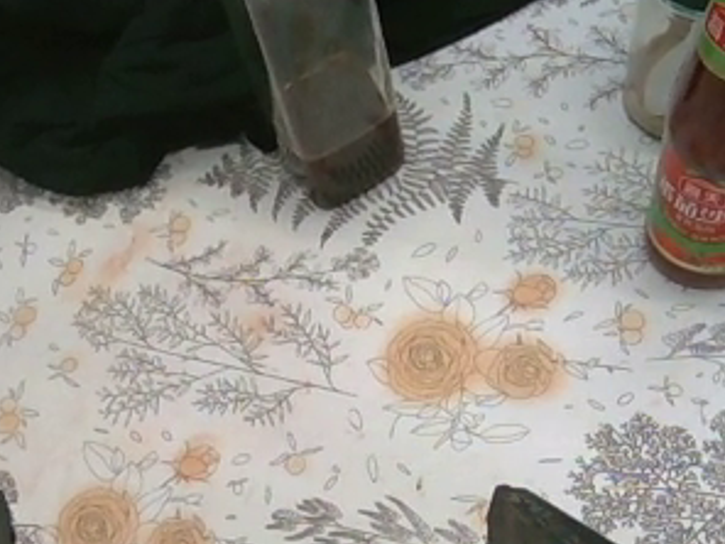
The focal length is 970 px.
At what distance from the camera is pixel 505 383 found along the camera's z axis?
0.429 meters

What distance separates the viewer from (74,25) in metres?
0.516

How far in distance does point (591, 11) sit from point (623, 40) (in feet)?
0.085

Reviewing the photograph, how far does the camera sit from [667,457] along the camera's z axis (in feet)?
1.318

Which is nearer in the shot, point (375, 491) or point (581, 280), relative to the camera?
point (375, 491)

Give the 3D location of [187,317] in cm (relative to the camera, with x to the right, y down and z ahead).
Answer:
(-8.7, 2.3, 47.3)

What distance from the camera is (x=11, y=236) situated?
1.698 ft

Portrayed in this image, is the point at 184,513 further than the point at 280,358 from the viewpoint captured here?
No

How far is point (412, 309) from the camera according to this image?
0.455 meters

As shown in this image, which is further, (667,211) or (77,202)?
(77,202)

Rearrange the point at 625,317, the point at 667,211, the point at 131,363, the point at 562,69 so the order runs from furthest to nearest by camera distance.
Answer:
1. the point at 562,69
2. the point at 131,363
3. the point at 625,317
4. the point at 667,211

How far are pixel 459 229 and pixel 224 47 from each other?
0.146 meters

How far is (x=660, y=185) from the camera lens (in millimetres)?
405

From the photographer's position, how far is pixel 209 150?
523 millimetres

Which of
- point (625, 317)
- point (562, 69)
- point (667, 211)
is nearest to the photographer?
point (667, 211)

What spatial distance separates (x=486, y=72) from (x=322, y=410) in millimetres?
201

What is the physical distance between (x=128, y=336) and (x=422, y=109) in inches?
7.49

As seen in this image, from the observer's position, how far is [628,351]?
0.428m

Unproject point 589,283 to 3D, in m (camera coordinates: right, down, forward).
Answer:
(0.101, 0.006, 0.448)

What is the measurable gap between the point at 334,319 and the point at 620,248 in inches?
5.26

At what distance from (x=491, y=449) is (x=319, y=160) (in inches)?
6.11

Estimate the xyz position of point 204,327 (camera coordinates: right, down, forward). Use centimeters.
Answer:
(-7.8, 2.7, 46.8)

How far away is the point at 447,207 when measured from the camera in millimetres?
481
